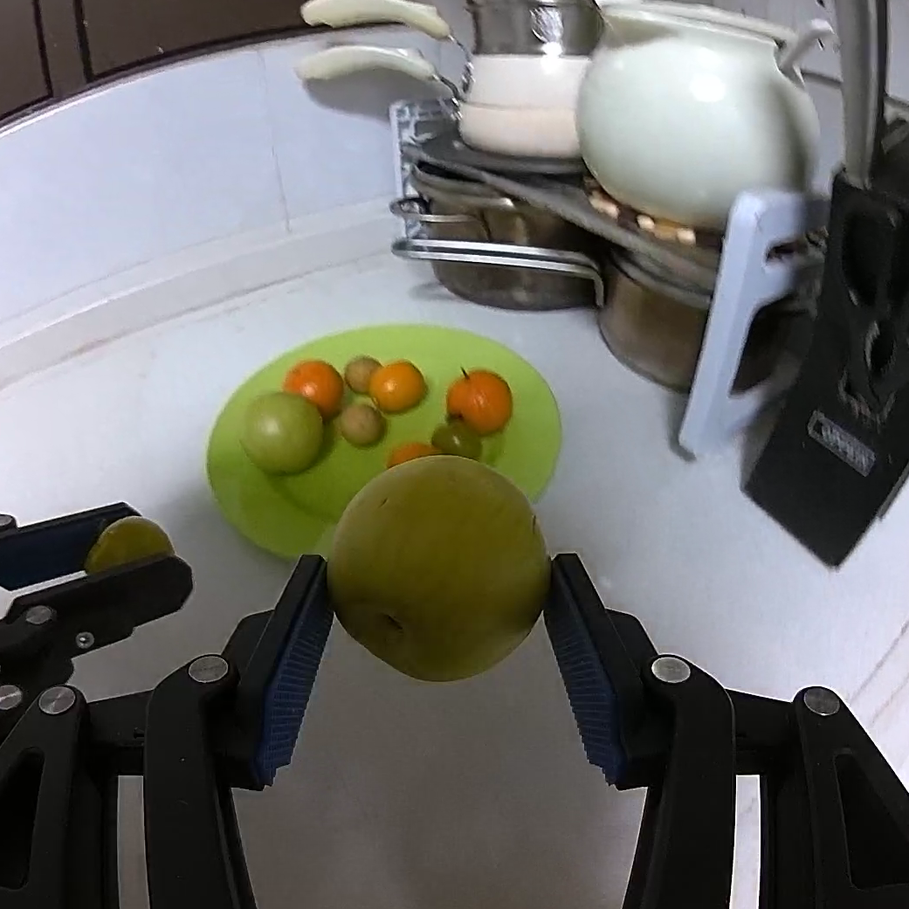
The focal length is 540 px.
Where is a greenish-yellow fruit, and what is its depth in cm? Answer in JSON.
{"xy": [132, 539], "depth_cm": 13.4}
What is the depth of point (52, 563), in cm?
13.0
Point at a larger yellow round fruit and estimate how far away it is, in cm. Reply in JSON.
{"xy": [437, 559], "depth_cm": 9.9}
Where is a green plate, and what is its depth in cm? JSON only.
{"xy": [287, 515], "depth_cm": 28.4}
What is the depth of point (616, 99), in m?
0.246
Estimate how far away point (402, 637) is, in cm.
10.1
